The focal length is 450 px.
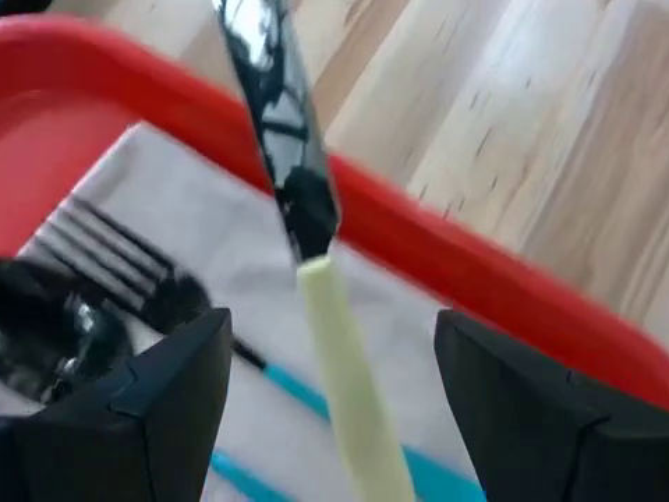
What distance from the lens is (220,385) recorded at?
0.099 m

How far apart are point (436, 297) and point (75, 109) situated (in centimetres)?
17.2

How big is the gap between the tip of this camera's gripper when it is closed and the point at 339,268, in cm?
6.9

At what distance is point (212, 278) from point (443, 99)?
5.35 inches

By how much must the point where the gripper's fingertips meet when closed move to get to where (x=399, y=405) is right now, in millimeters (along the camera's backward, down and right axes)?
(-62, 38, 22)

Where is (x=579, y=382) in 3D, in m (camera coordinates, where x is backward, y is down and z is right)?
(-0.072, 0.020, 0.038)

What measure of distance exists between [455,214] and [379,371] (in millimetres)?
78

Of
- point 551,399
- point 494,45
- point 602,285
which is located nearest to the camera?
point 551,399

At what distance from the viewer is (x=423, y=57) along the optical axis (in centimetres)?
22.2

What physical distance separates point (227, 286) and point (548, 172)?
0.155m

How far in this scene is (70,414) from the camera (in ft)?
0.186

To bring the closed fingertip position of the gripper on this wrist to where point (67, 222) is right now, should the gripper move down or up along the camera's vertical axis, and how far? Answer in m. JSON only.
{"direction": "up", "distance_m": 0.031}

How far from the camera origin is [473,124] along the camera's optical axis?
0.710 feet

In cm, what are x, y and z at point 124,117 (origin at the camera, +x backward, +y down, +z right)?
(-18.9, -5.8, -9.1)

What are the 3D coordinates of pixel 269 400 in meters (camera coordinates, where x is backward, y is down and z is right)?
(-0.164, 0.055, -0.024)

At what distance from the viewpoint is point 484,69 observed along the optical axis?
225mm

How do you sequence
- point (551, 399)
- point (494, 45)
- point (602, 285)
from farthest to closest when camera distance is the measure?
1. point (494, 45)
2. point (602, 285)
3. point (551, 399)

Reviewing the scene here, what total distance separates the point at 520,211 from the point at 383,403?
10.7 cm

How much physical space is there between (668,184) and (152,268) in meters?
0.236

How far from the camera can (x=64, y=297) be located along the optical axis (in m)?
0.148

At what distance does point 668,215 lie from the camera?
21.9 cm

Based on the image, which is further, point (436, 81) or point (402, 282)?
point (436, 81)

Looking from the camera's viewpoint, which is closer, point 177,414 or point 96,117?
point 177,414

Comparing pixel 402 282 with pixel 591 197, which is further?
pixel 591 197

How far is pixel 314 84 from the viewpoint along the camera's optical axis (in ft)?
0.689

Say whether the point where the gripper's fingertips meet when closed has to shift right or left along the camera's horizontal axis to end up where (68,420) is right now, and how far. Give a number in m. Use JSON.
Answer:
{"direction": "left", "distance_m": 0.036}

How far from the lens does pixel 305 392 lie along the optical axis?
166 millimetres
